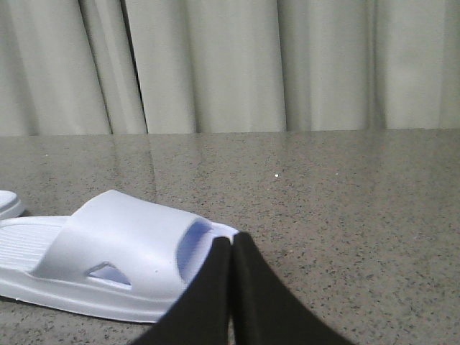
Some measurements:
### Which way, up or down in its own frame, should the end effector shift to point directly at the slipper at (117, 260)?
Down.

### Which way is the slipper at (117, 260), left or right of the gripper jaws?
Left.

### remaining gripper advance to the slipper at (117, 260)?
9.4 cm.

